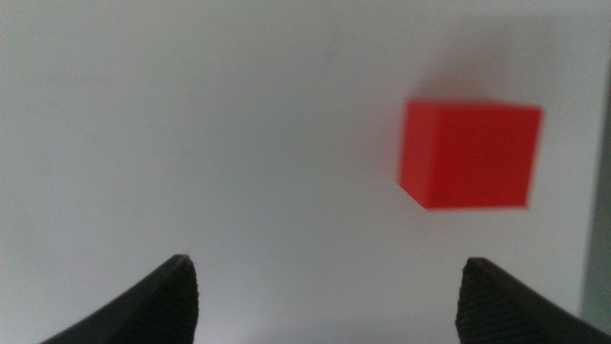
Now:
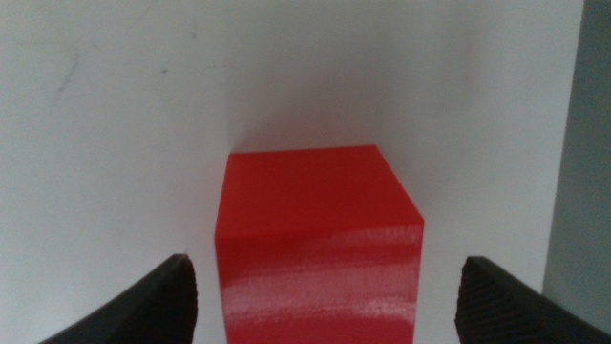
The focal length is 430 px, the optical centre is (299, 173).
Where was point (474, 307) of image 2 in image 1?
on the gripper
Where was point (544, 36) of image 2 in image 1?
[585, 43]
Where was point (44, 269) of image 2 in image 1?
[284, 170]
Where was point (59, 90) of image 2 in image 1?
[321, 57]
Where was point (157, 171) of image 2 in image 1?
[363, 109]
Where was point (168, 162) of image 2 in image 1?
[370, 104]
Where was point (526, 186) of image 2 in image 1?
[579, 135]
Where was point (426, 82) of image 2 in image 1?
[521, 65]
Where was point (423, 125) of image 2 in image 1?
[518, 91]
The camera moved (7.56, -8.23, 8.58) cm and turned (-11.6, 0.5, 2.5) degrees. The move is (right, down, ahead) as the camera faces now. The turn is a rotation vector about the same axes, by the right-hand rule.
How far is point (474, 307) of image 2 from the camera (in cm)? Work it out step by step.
Same point in image 1: it moves with the camera, so can't triangulate
Depth ≈ 10.8 cm
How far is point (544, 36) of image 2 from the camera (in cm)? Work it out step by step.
Same point in image 1: (585, 43)
Lens distortion: small
Corrected for the turn = (585, 43) rotated by (11.6, -0.5, -2.5) degrees = (597, -72)
Parallax in y = -72 - 36 = -108 px
Pixels from centre = -72 - 173 = -245 px
Depth = (focal length × move down - pixels from centre × move ahead) / parallax = (430 × (-8.23) - (-245) × 8.58) / (-108) = (-3538.9 - (-2102.1)) / (-108) = -1436.8 / (-108) = 13.3 cm
